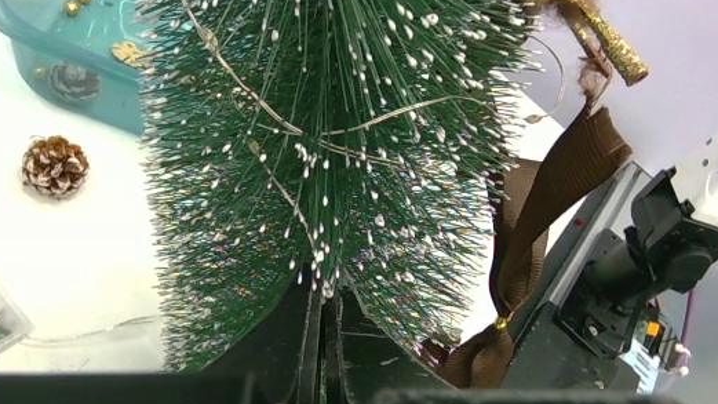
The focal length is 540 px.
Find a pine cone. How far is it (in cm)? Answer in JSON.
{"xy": [55, 163], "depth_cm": 37.8}
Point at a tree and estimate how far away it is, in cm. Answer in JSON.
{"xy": [341, 29], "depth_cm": 11.4}
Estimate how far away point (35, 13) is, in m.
0.465
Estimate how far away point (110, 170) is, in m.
0.428
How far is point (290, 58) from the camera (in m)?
0.118
